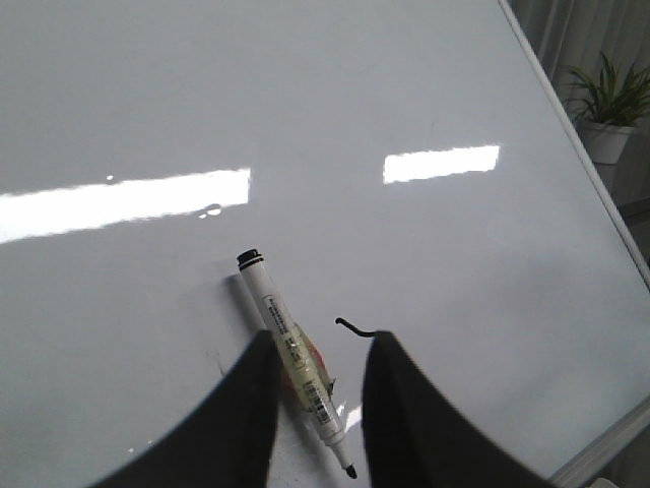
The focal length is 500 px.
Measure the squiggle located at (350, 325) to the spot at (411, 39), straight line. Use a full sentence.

The segment joining the squiggle located at (350, 325) and the spot at (411, 39) has a length of 0.313m.

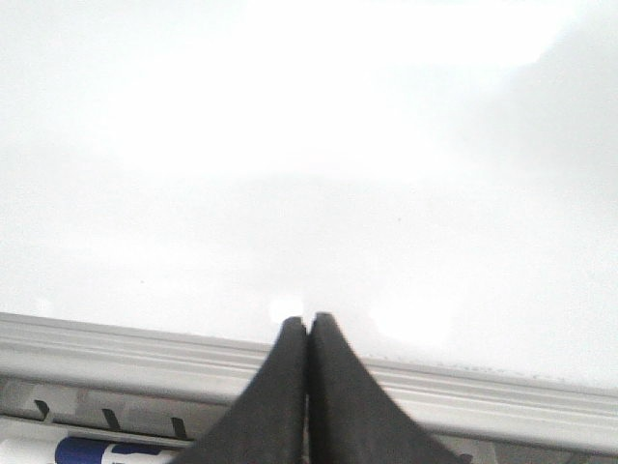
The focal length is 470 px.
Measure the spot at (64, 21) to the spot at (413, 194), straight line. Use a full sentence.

The segment joining the spot at (64, 21) and the spot at (413, 194) has a length of 0.197m.

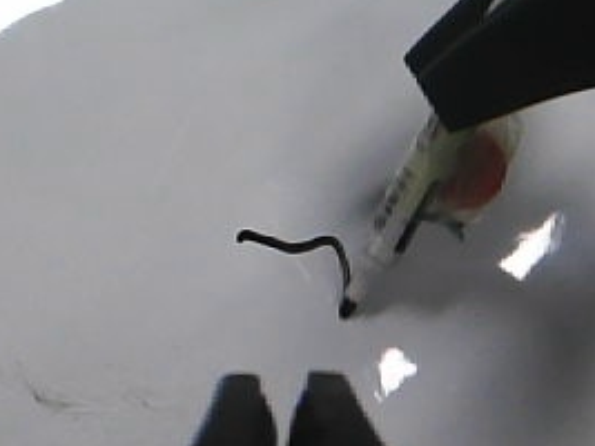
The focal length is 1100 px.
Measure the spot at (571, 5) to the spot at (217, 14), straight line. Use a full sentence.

The segment joining the spot at (571, 5) and the spot at (217, 14) has a length of 0.138m.

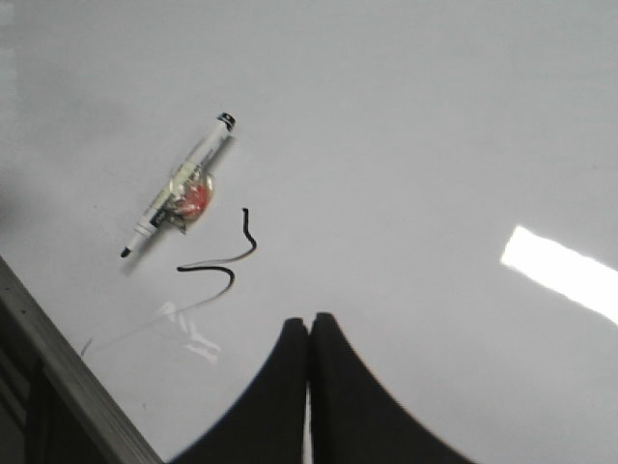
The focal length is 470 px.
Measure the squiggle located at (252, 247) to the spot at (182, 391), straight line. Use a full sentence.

The segment joining the squiggle located at (252, 247) and the spot at (182, 391) has a length of 0.105m.

